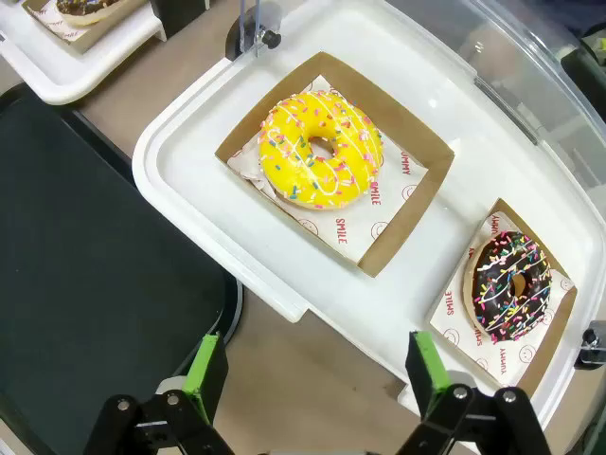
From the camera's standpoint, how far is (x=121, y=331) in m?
0.240

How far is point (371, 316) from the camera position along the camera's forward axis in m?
0.226

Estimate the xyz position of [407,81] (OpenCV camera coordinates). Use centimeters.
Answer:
(9.4, -13.4, 26.5)

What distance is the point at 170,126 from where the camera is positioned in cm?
22.1

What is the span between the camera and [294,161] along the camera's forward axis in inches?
8.52

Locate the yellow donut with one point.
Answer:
(321, 164)

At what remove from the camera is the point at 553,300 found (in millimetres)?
231

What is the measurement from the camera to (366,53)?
267 millimetres

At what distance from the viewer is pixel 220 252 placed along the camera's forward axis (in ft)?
0.704

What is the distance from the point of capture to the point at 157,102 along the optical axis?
10.19 inches

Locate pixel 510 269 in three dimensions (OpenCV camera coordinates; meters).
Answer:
(0.154, 0.023, 0.216)

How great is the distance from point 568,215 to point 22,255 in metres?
0.515

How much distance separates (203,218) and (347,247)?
0.328 ft

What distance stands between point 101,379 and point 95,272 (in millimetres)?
88

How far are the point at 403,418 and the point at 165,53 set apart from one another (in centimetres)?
36.7

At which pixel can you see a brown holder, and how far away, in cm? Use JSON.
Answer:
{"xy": [558, 332], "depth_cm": 22.6}
